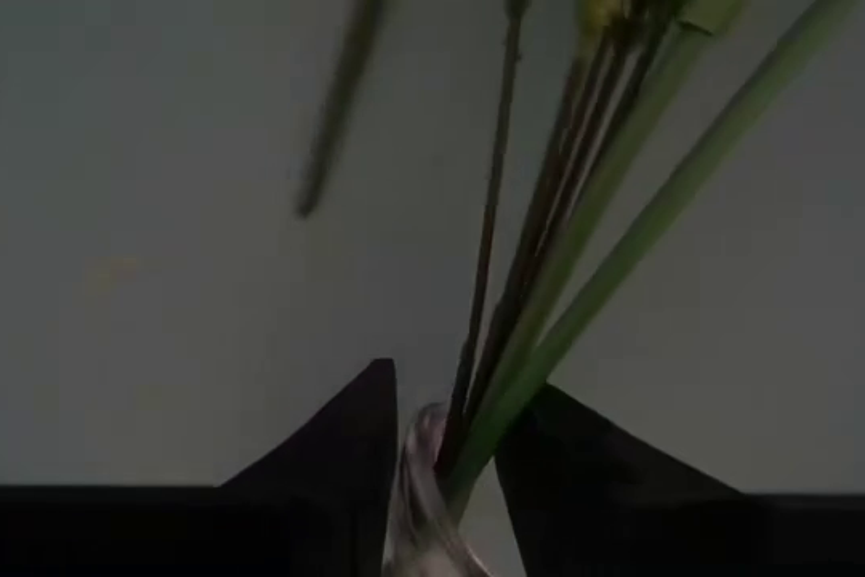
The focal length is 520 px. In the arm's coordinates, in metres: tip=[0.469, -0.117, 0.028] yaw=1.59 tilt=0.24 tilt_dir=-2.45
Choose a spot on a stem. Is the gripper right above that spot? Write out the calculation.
Stem: at (761, 95)
Going straight down, the gripper lands at: (453, 350)
Gap right in the picture ≈ 0.062 m
Gap up in the picture ≈ 0.058 m
Picture right, in the arm's axes = (cos(yaw), sin(yaw)) = (cos(1.59), sin(1.59)) = (-0.019, 1.000)
Picture up, in the arm's axes = (-sin(yaw), cos(yaw)) = (-1.000, -0.019)
Move = gap right · picture right + gap up · picture up = 0.062 · (-0.019, 1.000) + 0.058 · (-1.000, -0.019) = (-0.059, 0.061) m
Target = tip + move = (0.469, -0.117) + (-0.059, 0.061) = (0.410, -0.056) m
Length of the move = √((-0.059)² + 0.061²) = 0.085 m
Lined up (within 0.02 m)? 0.085 ≥ 0.02, so no
